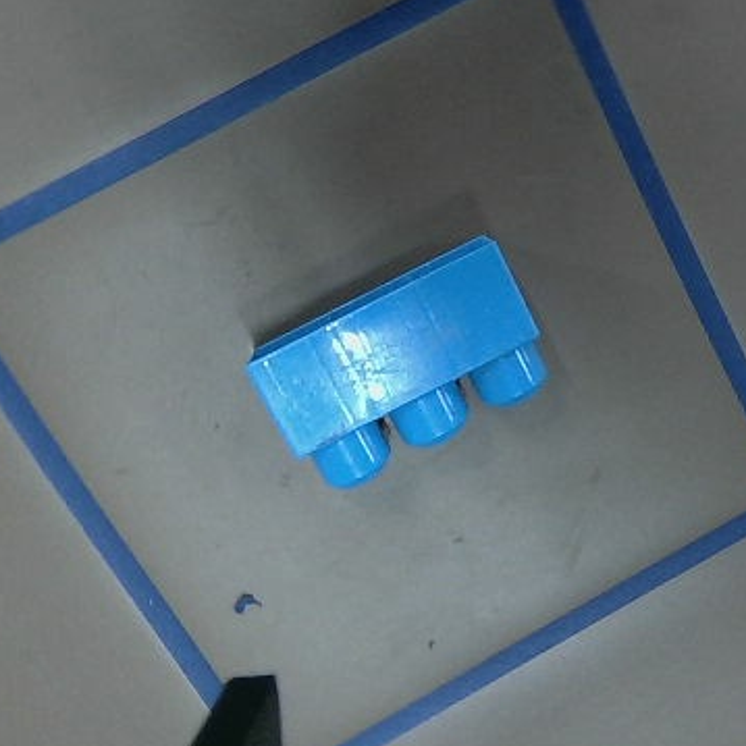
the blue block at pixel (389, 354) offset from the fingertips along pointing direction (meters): 0.170
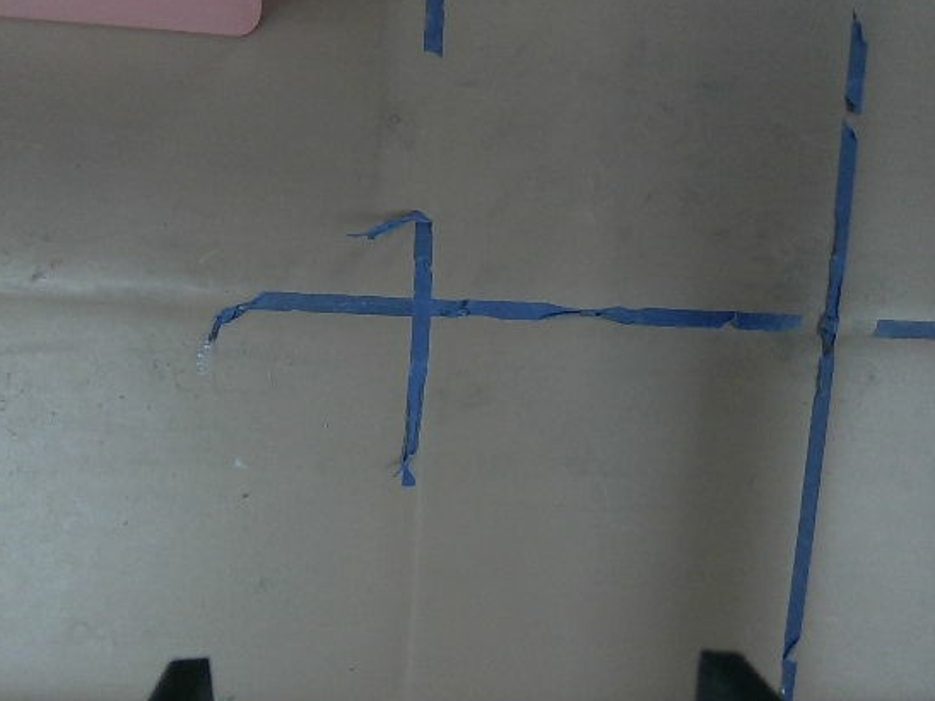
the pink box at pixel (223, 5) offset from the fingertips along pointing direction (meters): 0.216
